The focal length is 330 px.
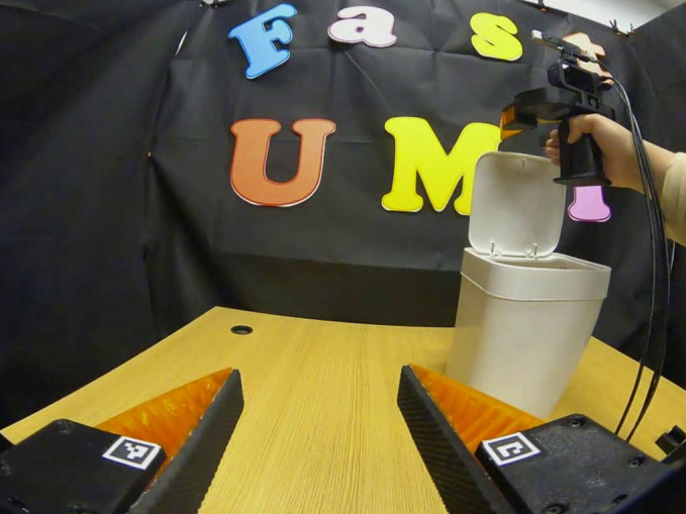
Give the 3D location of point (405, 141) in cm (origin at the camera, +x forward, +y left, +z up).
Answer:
(80.9, -17.2, 35.0)

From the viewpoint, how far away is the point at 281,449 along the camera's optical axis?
33.8 cm

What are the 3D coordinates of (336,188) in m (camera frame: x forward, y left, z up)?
(0.834, 0.015, 0.205)

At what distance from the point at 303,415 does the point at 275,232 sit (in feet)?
1.827

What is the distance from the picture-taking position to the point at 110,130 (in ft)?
2.186

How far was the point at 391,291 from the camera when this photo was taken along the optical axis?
849 millimetres

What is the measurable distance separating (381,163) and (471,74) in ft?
1.515

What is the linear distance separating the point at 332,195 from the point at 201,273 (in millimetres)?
462

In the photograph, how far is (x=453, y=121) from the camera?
0.802 metres

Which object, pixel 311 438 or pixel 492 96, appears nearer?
pixel 311 438

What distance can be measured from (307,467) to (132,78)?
1129mm

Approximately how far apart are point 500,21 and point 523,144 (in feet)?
1.886

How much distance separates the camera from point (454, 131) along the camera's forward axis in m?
0.804

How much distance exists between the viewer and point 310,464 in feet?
1.038

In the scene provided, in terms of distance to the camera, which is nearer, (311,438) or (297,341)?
(311,438)

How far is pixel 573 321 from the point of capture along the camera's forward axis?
32.7 centimetres

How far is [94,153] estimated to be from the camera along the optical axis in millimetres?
638

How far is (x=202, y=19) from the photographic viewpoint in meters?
0.756

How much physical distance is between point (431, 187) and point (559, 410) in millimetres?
671

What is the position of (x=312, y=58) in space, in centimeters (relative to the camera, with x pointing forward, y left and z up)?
(79.4, 8.3, 67.4)
